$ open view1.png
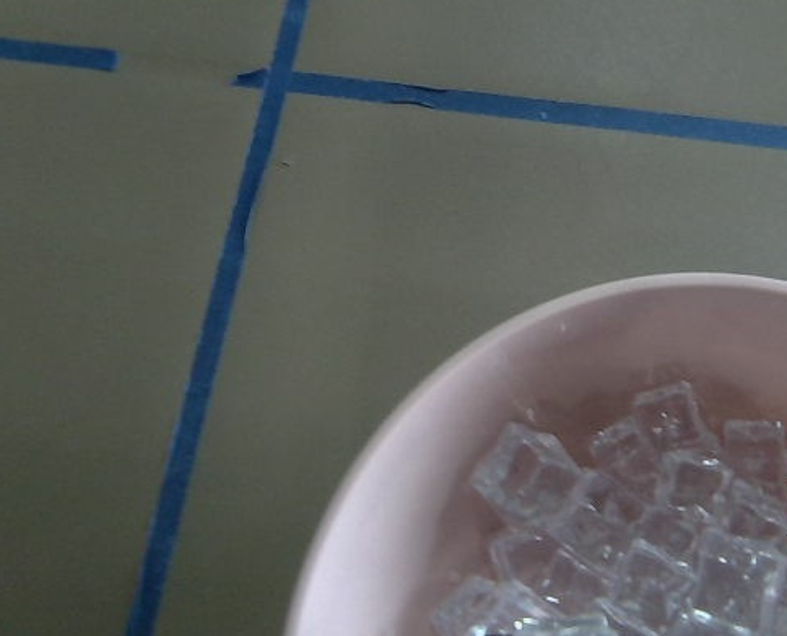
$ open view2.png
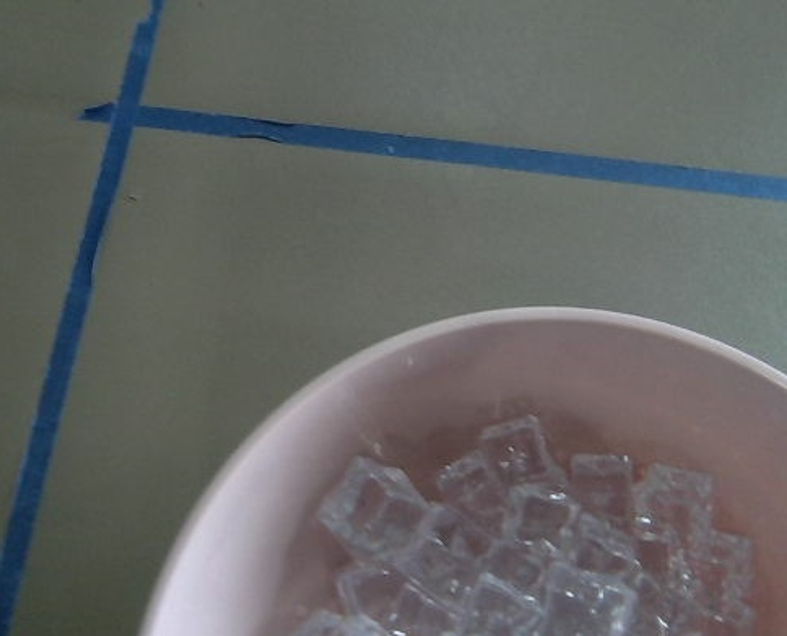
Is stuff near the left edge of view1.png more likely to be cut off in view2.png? yes
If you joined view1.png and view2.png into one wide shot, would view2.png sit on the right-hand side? yes
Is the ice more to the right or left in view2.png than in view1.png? left
